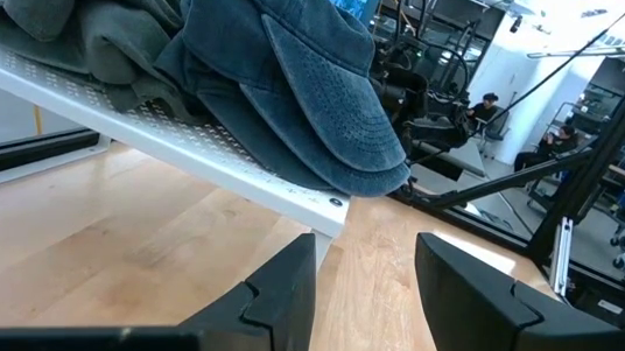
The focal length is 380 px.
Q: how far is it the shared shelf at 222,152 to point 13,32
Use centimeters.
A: 15.5 cm
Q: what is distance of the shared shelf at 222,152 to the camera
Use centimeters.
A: 25.6 cm
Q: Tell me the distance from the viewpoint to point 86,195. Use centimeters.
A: 39.2 cm
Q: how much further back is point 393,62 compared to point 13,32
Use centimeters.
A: 38.1 cm
